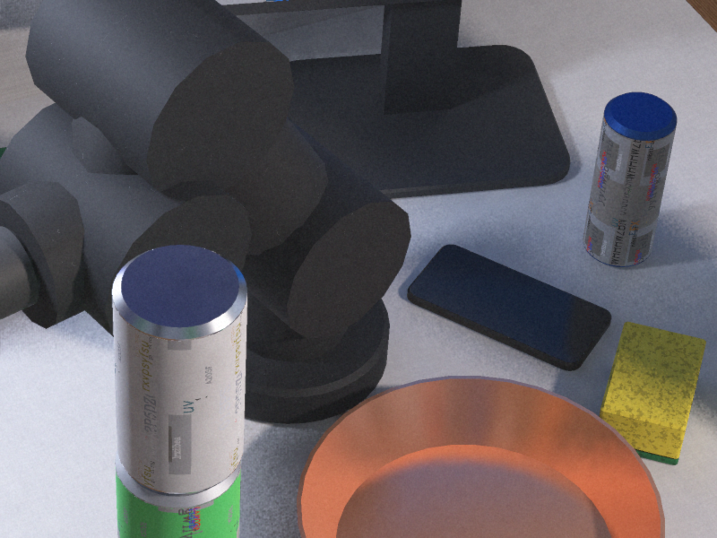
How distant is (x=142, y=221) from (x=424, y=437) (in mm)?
335

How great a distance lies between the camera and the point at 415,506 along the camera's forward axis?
4.931 ft

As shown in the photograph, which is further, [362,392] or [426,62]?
[426,62]

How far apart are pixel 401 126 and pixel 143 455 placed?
0.689 m

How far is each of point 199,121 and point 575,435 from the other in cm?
39.1

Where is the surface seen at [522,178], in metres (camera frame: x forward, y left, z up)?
(1.742, -0.128, 0.070)

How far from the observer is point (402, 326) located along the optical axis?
1.631 m

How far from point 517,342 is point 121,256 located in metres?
0.418

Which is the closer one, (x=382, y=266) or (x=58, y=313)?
(x=58, y=313)

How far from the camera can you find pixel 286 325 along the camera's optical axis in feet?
5.009

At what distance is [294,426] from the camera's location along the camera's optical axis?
1.555 meters

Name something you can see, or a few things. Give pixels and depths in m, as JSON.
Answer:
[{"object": "monitor", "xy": [426, 105], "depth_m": 1.789}, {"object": "can", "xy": [179, 368], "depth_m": 1.086}]

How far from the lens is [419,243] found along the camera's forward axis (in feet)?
5.564

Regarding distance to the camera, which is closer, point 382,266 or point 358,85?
point 382,266

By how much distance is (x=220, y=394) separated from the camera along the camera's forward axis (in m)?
1.110

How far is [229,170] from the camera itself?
4.375 feet

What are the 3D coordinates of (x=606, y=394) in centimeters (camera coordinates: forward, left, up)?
(153.9, -17.1, -8.6)

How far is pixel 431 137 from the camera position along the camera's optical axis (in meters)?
1.771
